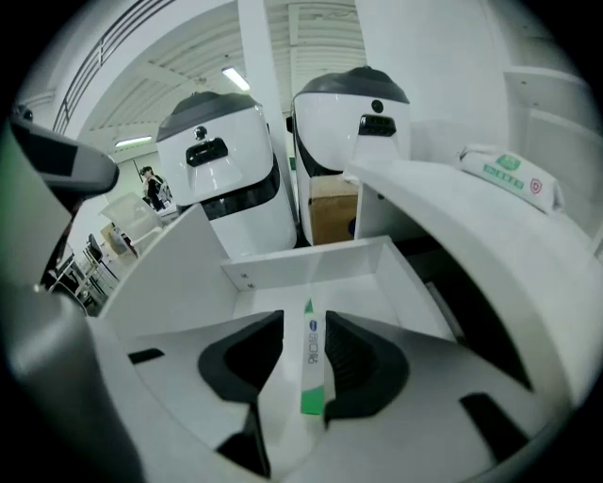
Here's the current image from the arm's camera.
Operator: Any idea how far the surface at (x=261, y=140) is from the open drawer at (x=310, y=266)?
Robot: The real-world distance between the surface at (x=261, y=140) and the open drawer at (x=310, y=266) is approximately 59.2cm.
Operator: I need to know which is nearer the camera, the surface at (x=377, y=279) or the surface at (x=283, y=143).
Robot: Looking at the surface at (x=377, y=279) and the surface at (x=283, y=143), the camera sits closer to the surface at (x=377, y=279).
